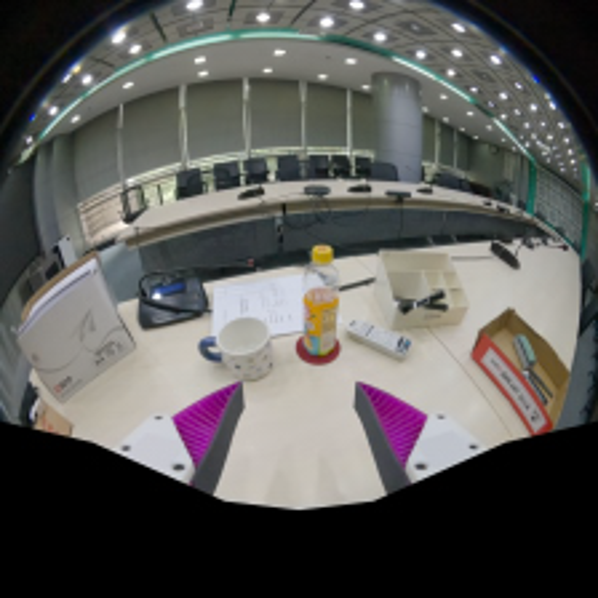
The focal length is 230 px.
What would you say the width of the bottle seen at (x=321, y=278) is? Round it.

2 in

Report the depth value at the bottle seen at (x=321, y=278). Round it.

14 in

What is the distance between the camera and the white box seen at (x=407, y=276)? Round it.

21 in

